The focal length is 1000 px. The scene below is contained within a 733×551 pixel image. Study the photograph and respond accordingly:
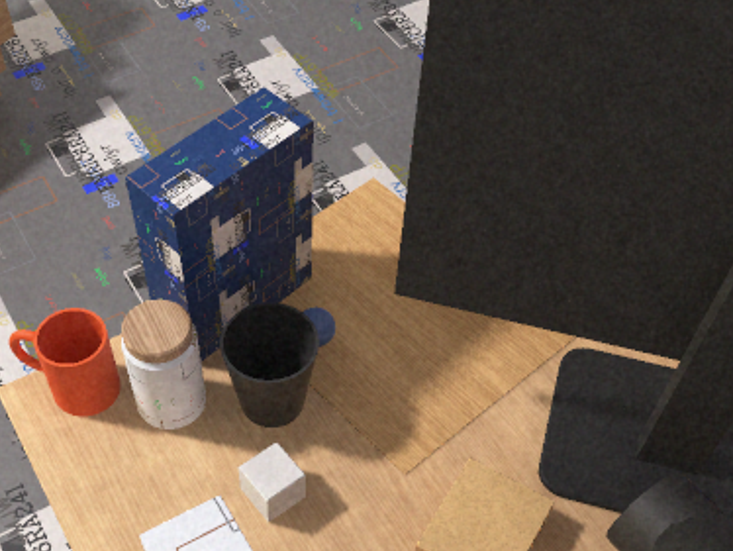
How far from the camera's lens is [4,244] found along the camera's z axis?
1.868m

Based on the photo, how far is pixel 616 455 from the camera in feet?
3.048

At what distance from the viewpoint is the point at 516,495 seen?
2.868 ft

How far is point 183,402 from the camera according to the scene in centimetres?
90.0

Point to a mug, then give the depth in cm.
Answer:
(73, 344), 94.9 cm

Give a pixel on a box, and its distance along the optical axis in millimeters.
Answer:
[483, 532], 849 millimeters

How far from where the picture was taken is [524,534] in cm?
85.0

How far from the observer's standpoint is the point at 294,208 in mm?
954
